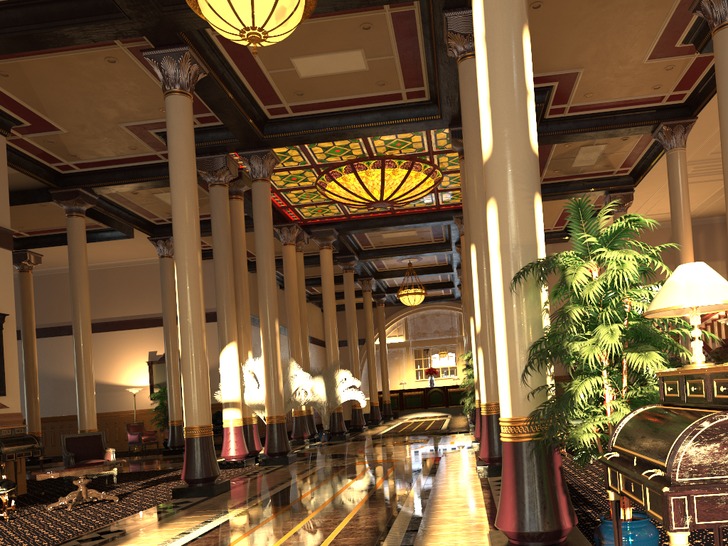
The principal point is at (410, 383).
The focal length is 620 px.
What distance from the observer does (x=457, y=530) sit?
4.92 m

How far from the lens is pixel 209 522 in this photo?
6.14 m

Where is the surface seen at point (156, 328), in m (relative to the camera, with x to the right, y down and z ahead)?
(-8.49, -1.80, 20.45)

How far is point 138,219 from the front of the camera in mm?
15788

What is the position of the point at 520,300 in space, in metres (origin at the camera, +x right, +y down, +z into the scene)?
(0.64, -0.50, 3.75)

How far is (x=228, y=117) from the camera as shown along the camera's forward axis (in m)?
10.2

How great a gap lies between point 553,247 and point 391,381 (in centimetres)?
1388

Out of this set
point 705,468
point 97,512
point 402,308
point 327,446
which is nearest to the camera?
point 705,468

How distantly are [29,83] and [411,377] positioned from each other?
81.9 ft

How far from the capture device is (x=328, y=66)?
941 centimetres

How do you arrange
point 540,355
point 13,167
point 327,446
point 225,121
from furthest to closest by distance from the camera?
1. point 327,446
2. point 13,167
3. point 225,121
4. point 540,355

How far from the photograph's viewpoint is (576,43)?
30.6 feet

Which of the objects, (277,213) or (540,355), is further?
(277,213)

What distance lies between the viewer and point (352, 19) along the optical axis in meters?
8.31

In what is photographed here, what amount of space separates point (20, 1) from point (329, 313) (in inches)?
410

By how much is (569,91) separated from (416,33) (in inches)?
135

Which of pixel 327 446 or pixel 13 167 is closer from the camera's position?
pixel 13 167

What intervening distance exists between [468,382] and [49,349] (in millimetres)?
15986

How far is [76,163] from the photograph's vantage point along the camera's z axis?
1224 cm

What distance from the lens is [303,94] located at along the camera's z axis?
10219 mm

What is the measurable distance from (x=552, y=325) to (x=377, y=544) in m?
2.13

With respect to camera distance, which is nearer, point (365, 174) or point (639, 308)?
point (639, 308)

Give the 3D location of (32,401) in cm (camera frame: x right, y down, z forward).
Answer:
(-1046, 50, 1700)
